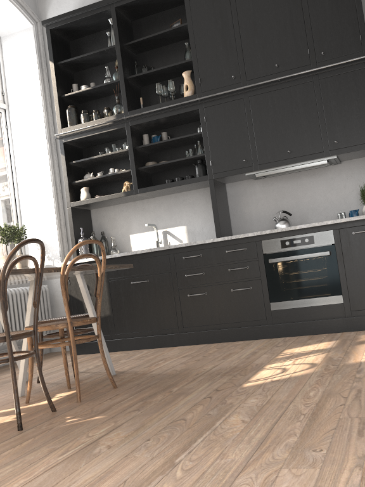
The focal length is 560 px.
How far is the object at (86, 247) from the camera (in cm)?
593.2
